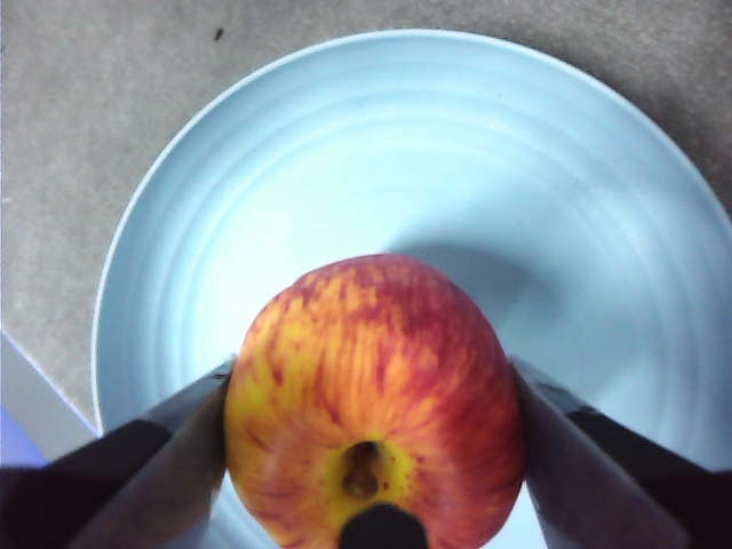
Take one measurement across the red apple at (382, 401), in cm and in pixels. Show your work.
Actual span ≈ 6.2 cm
Edge pixels: (225, 401), (517, 401)
Span in pixels = 517 − 225 = 292 px
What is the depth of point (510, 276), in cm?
16.2
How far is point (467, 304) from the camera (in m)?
0.117
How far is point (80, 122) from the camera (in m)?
0.207
